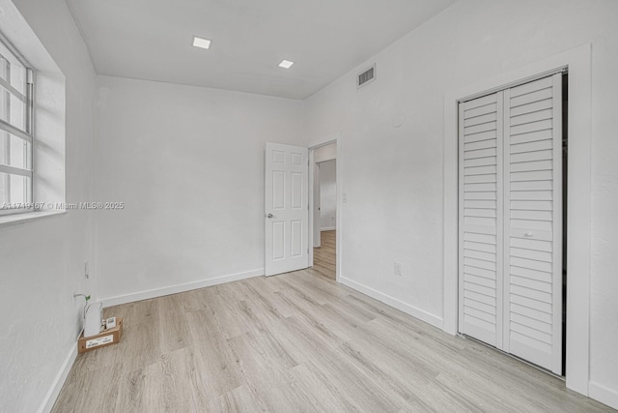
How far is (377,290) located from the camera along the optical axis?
292 cm

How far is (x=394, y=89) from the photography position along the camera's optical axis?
2.64 m

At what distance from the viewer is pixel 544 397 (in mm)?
1497

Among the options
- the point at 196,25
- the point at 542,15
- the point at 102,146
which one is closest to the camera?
the point at 542,15

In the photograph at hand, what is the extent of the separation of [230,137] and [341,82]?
1.70 m

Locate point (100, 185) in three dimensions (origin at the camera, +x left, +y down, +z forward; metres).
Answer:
(2.37, -0.24, 2.90)

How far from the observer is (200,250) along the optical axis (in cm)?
344

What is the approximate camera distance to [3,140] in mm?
1370

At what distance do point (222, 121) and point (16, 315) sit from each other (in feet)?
9.63

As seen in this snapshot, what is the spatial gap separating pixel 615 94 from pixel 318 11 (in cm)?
201

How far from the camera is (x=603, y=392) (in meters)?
1.43

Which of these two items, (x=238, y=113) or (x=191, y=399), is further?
(x=238, y=113)

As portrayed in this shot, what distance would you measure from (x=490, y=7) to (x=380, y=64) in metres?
1.07

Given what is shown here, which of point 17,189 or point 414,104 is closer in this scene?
point 17,189

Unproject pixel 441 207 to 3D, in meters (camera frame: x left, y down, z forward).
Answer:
(-1.16, 0.01, 2.23)

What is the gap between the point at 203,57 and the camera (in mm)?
2727

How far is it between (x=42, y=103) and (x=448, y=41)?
306 centimetres

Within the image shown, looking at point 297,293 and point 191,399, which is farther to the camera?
point 297,293

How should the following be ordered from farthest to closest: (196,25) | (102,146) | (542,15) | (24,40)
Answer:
(102,146), (196,25), (542,15), (24,40)

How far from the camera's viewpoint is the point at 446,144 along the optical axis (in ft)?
7.14

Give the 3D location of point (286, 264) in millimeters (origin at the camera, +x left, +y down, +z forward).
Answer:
(352, 900, 3953)

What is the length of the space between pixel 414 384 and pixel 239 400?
109 centimetres

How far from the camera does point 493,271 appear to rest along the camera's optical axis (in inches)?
76.5
